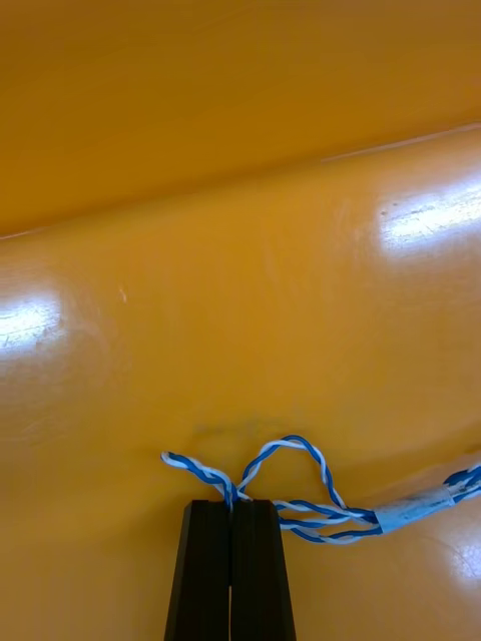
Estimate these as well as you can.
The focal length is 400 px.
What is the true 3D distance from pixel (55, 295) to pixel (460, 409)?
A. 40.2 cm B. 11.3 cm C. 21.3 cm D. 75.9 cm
B
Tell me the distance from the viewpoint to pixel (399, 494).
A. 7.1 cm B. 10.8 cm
B
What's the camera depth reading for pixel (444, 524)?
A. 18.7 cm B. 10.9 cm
B
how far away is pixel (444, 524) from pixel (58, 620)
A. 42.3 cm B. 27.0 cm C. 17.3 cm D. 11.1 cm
D
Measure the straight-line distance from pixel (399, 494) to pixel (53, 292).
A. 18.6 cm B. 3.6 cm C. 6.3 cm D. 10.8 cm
D
